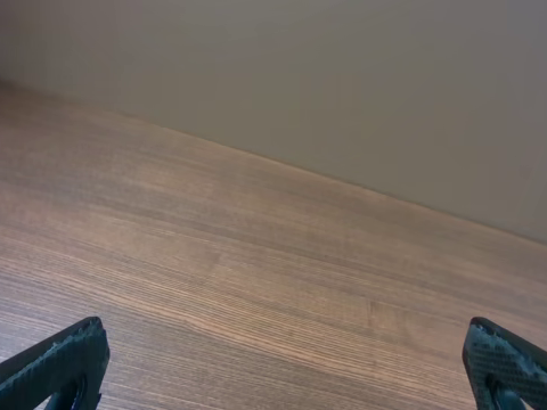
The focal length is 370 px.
Input: Now find how far the plain wall at [381, 92] is from point [250, 98]. [cm] Round it.
Output: 20 centimetres
Input: Compute the depth of the plain wall at [381, 92] in camera coordinates. [cm] Round it.
Output: 55 centimetres
Input: When you look at this picture and think about how far things are from the camera, which would you say is nearer, point [331, 149] or point [264, 213]?
Output: point [264, 213]
Input: what is distance of point [313, 171] to the camera
[cm] Round it.
Output: 63 centimetres
